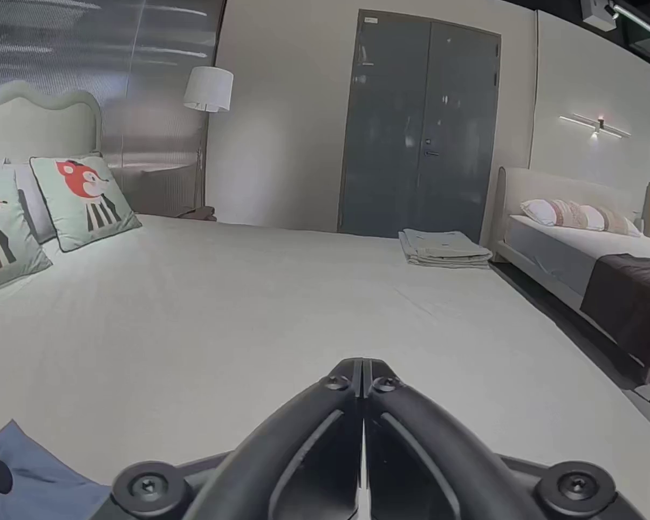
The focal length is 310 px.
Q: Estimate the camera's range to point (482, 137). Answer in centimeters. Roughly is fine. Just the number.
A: 249
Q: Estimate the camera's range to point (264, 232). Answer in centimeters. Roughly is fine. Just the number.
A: 125
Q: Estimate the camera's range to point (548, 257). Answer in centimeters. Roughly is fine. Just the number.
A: 177
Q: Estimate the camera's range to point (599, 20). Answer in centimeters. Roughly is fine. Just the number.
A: 168
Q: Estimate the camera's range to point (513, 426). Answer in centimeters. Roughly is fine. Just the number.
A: 34
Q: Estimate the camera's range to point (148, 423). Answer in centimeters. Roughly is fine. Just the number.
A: 33
